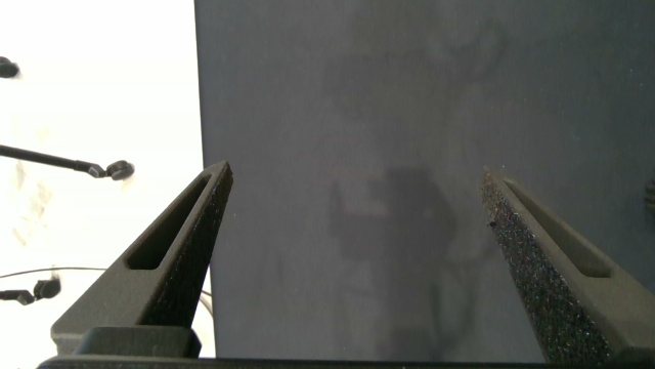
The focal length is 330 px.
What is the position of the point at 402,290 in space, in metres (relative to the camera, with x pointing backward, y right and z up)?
(-0.353, 0.080, -0.113)

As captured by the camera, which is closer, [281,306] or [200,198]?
[200,198]

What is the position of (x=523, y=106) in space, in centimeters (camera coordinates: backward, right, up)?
(-31.5, 18.7, 7.4)

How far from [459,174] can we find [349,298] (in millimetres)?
177

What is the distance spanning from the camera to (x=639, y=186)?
0.297m

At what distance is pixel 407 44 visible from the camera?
0.334 meters

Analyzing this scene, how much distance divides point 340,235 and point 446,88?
0.187 metres

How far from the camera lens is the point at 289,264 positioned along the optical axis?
1.247ft

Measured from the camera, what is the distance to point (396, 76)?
338 millimetres

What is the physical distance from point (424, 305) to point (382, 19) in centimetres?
30.0

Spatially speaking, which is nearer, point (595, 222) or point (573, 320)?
point (573, 320)

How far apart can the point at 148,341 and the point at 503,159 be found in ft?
1.100

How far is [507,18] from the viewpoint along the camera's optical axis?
0.312 metres

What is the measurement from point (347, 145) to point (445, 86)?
0.374 ft

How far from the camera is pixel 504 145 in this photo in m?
0.321

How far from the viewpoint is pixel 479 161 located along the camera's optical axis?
0.327 metres

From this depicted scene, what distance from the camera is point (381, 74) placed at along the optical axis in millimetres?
342

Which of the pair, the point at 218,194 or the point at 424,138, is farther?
the point at 424,138

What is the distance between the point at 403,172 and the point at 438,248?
0.086 meters

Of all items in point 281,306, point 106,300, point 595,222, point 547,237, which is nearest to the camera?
point 106,300

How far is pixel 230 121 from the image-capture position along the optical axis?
382 millimetres

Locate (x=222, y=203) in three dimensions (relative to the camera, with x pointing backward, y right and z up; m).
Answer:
(-0.115, -0.036, -0.007)

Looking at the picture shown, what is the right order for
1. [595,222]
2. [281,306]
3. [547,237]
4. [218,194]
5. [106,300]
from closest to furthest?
[106,300]
[547,237]
[218,194]
[595,222]
[281,306]
